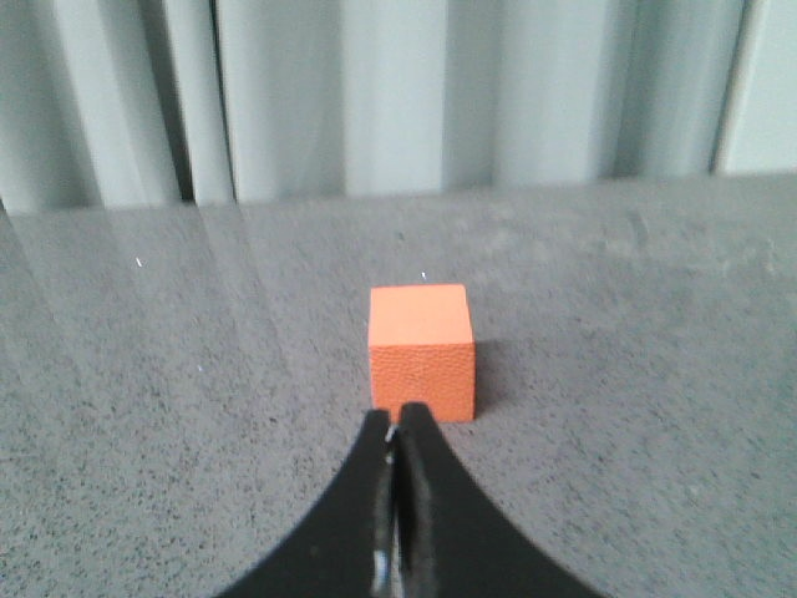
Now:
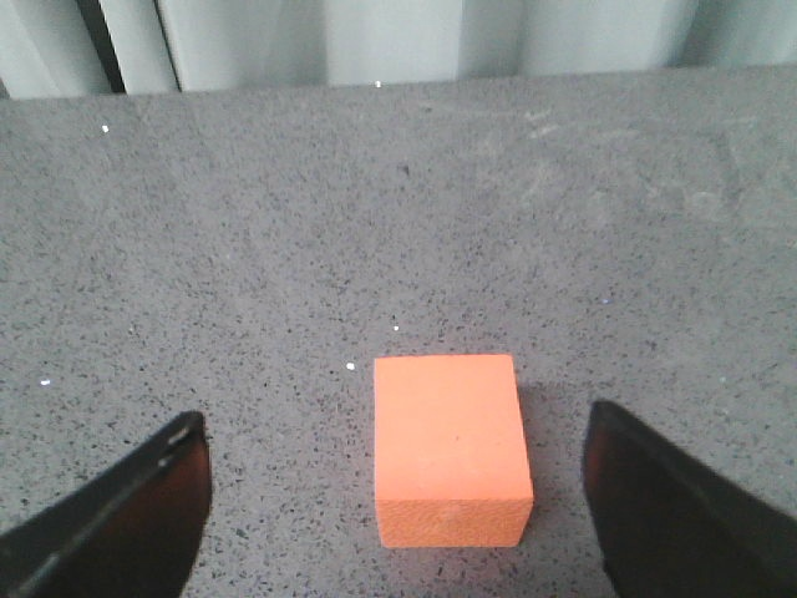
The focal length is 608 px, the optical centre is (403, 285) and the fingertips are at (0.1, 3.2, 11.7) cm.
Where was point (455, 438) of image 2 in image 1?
[422, 320]
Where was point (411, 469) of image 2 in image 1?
[392, 332]
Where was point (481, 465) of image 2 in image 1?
[439, 329]
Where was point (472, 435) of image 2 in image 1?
[434, 318]
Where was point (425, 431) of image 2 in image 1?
[402, 317]
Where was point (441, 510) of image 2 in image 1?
[413, 361]
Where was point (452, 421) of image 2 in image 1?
[421, 312]
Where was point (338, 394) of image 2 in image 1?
[346, 349]
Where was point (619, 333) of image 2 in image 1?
[554, 314]
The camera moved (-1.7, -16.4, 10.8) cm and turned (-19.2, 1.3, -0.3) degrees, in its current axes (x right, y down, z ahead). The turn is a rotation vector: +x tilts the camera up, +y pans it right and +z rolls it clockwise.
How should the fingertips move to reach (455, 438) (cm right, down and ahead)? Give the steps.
Same point in image 1: (422, 320)
Lens distortion: small
Corrected for the turn = (422, 320) rotated by (19.2, -1.3, 0.3) degrees = (409, 112)
Shift in y = 112 - 438 = -326 px
Pixels from centre = 112 - 285 = -173 px
Depth = (focal length * move down - pixels from centre * move ahead) / shift = (608 * (-16.4) - (-173) * 10.8) / (-326) = (-9971.2 - (-1868.4)) / (-326) = -8102.8 / (-326) = 24.9 cm
Right of the camera = (x - centre x) * depth / focal length = (455 - 403) * 24.9 / 608 = 2.1 cm
Down from the camera = (y - centre y) * depth / focal length = (438 - 285) * 24.9 / 608 = 6.3 cm
Offset = (right, down, depth) - fingertips = (2.1, 6.3, 24.9) - (0.1, 3.2, 11.7) = (2.0, 3.1, 13.2) cm
Between the fingers? no
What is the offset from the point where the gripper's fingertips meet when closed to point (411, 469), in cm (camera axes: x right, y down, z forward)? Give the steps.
Same point in image 1: (392, 332)
Lens distortion: small
Corrected for the turn = (392, 332) rotated by (19.2, -1.3, 0.3) degrees = (378, 124)
Shift in y = 124 - 469 = -345 px
Pixels from centre = 124 - 285 = -161 px
Depth = (focal length * move down - pixels from centre * move ahead) / shift = (608 * (-16.4) - (-161) * 10.8) / (-345) = (-9971.2 - (-1738.8)) / (-345) = -8232.4 / (-345) = 23.9 cm
Right of the camera = (x - centre x) * depth / focal length = (411 - 403) * 23.9 / 608 = 0.3 cm
Down from the camera = (y - centre y) * depth / focal length = (469 - 285) * 23.9 / 608 = 7.2 cm
Offset = (right, down, depth) - fingertips = (0.3, 7.2, 23.9) - (0.1, 3.2, 11.7) = (0.2, 4.0, 12.2) cm
Between the fingers? no
